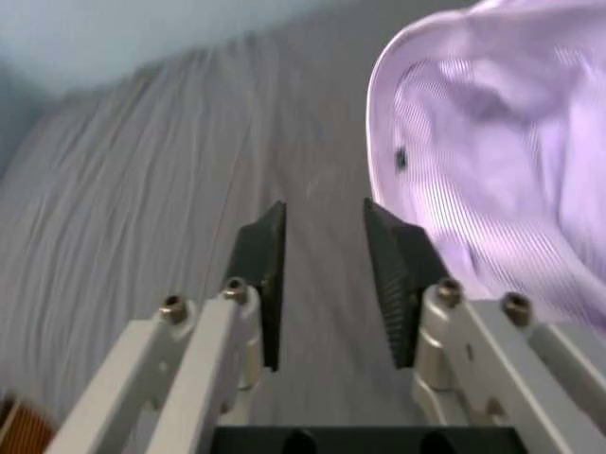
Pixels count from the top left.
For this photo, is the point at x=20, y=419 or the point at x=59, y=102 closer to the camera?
point at x=20, y=419

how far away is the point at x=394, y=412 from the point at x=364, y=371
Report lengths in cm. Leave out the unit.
3.5

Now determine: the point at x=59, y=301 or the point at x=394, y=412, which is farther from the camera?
point at x=59, y=301

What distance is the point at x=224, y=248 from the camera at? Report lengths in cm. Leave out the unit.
40.9

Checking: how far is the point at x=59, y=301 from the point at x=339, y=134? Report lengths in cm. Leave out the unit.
49.8

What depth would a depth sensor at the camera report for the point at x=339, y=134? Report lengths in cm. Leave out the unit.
42.6

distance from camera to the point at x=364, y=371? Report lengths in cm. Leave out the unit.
27.1

